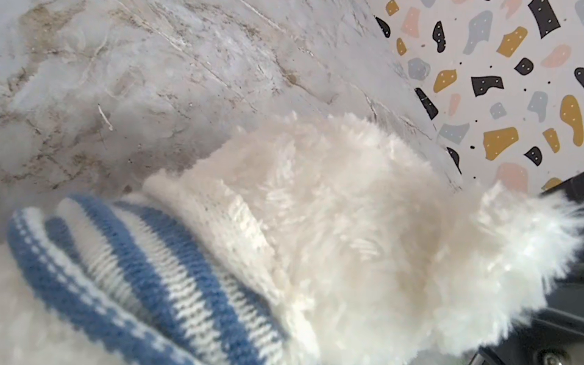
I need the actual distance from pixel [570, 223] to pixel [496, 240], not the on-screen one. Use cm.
2.7 cm
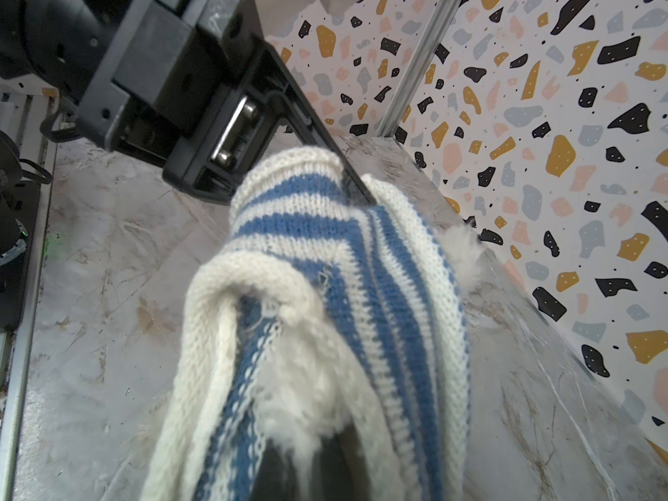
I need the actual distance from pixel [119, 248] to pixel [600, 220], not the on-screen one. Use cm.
71.0 cm
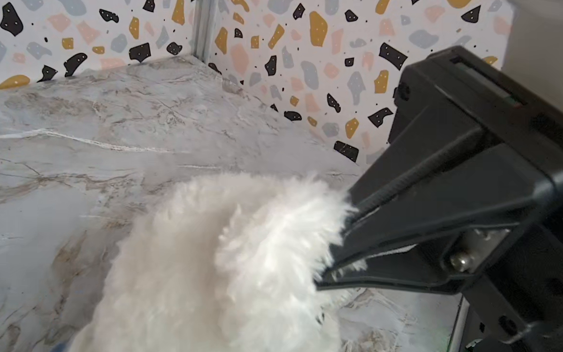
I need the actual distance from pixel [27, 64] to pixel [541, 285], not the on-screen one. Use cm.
70.2 cm
